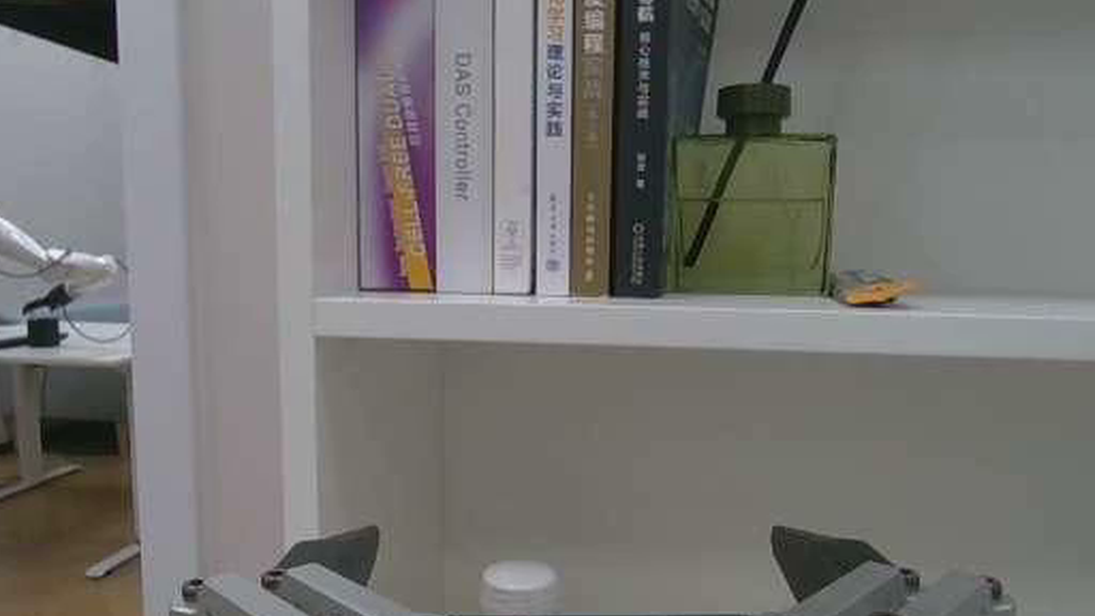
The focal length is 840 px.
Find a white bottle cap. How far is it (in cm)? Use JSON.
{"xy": [518, 589], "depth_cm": 42.2}
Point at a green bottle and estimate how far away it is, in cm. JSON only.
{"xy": [751, 187], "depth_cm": 46.4}
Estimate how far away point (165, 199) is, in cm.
64.5
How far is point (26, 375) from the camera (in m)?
3.311
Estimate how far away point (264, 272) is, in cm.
64.9
